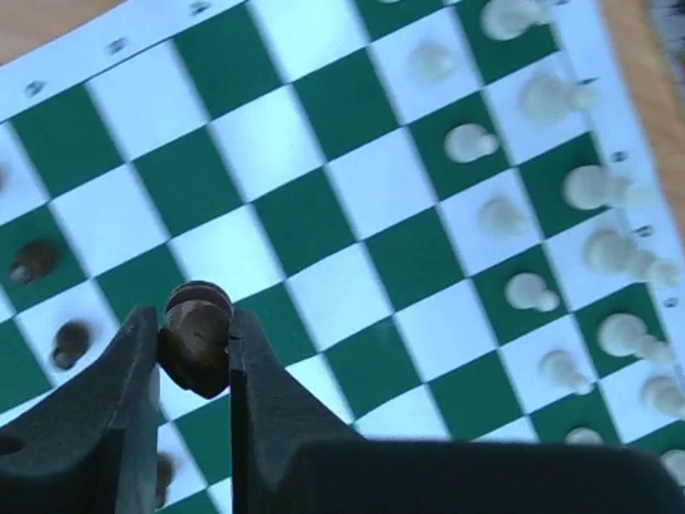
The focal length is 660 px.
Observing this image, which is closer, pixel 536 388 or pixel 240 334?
pixel 240 334

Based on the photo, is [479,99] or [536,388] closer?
[479,99]

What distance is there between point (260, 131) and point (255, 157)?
11mm

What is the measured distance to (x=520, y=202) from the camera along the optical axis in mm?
306

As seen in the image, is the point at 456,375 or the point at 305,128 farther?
the point at 456,375

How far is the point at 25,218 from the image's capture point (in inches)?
10.12

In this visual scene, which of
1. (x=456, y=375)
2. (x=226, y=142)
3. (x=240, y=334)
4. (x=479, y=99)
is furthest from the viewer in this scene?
(x=456, y=375)

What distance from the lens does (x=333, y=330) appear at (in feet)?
0.979

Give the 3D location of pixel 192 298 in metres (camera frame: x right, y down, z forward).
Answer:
(-0.035, 0.010, 0.152)

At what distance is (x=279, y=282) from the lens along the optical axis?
0.945 ft

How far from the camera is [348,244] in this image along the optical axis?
0.958 feet

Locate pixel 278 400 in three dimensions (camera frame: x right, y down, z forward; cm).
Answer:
(-0.9, 2.0, 9.1)

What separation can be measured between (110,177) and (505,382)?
202 mm

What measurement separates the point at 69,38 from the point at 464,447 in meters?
0.259

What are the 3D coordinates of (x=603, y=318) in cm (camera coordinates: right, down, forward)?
(11.7, 2.8, 32.7)

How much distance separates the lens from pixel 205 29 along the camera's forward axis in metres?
0.259

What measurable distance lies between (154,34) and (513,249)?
0.181 metres

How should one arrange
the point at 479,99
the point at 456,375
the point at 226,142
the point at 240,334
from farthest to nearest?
the point at 456,375 → the point at 479,99 → the point at 226,142 → the point at 240,334

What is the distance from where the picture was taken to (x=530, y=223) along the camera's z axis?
1.014 feet

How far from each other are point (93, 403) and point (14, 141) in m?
0.204

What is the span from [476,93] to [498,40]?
23 millimetres

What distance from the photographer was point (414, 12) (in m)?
0.277

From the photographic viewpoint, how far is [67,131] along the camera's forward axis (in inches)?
10.00
